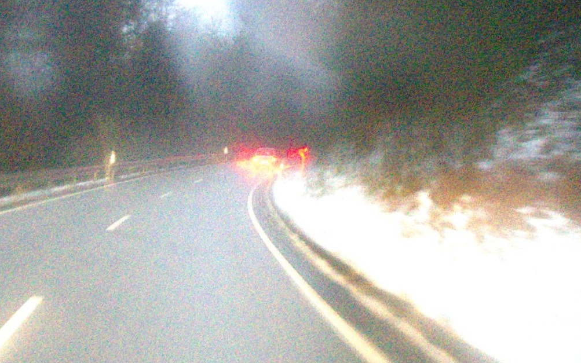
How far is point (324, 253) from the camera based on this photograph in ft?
46.8

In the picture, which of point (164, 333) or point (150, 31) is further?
point (150, 31)

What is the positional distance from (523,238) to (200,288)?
187 inches

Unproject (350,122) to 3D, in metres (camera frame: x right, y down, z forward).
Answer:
(2.03, -1.91, 32.06)

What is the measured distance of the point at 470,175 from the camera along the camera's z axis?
639 inches

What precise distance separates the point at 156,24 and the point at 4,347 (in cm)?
6019

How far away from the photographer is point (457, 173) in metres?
16.1

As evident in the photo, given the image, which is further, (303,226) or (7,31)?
(7,31)

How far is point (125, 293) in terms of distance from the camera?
9705mm

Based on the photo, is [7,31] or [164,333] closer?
[164,333]

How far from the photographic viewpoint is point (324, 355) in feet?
23.7

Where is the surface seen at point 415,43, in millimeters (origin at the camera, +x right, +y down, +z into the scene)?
(3846, -4088, 29445)

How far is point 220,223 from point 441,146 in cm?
469

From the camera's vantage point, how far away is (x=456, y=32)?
23.1 metres

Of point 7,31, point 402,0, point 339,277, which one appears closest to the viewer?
point 339,277

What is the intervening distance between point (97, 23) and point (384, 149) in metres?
38.2

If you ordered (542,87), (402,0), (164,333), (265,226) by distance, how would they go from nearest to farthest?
1. (164,333)
2. (542,87)
3. (265,226)
4. (402,0)

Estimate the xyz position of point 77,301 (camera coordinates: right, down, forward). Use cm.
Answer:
(-208, 113, 906)

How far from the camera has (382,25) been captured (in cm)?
4018

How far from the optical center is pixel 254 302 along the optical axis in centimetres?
950

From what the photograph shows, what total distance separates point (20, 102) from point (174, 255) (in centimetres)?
3206

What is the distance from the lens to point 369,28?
38566 millimetres

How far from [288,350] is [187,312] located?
1.53m
